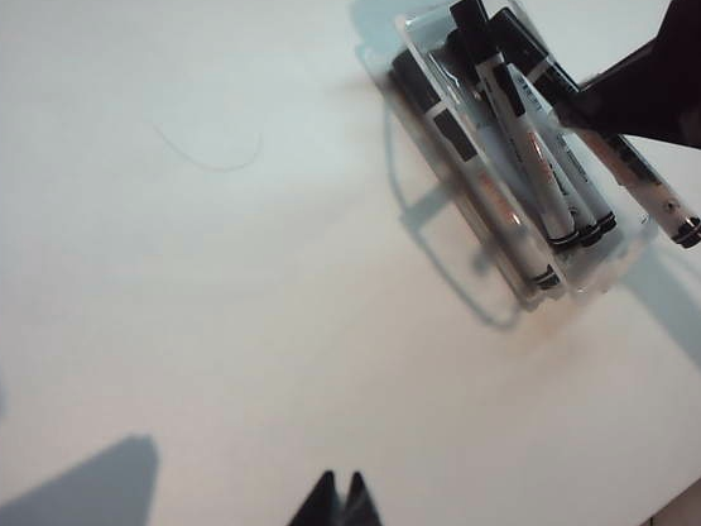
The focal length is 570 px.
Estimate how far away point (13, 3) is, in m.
0.216
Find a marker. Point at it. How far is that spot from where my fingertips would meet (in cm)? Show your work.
Where the fingertips would meet: at (339, 495), depth ≈ 9.5 cm
Marker: at (493, 195), depth ≈ 30.2 cm
Forward = object depth − fingertip depth = 30.2 − 9.5 = 20.7 cm
Right of the fingertips ≈ 6.1 cm
Down from the fingertips ≈ -7.5 cm
Distance = √(forward² + right² + down²) = √(20.7² + 6.1² + (-7.5)²) = 22.8 cm
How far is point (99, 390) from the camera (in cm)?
19.5
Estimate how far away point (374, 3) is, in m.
0.316
